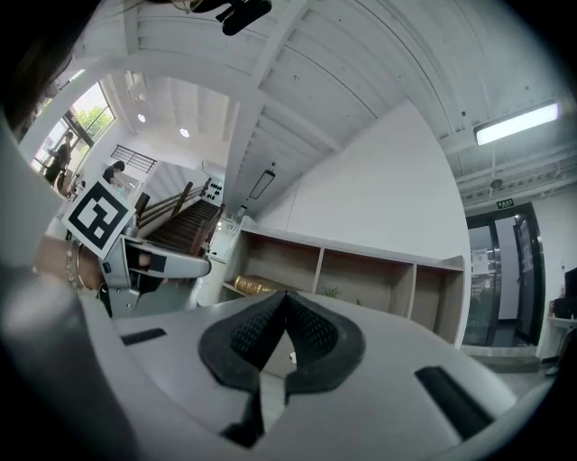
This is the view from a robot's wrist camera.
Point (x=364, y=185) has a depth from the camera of 1022 mm.
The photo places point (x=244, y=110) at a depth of 1252 mm.
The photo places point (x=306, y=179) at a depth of 2144 mm.
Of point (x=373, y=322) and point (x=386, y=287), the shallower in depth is point (x=373, y=322).
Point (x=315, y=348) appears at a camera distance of 68 mm.
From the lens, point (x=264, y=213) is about 3730 mm away.
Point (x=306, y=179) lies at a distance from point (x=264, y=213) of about 1900 mm.
